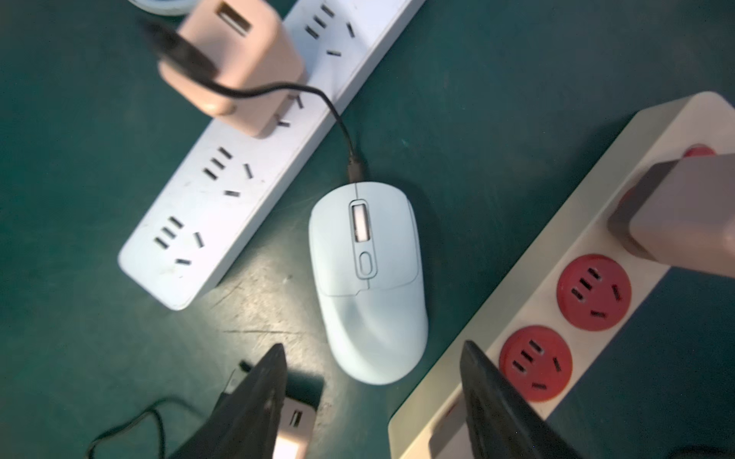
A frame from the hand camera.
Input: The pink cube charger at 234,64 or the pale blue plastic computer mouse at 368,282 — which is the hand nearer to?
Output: the pale blue plastic computer mouse
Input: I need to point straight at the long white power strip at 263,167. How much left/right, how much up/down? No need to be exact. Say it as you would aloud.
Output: five centimetres left, five centimetres up
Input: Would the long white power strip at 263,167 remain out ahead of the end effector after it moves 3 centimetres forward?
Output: yep
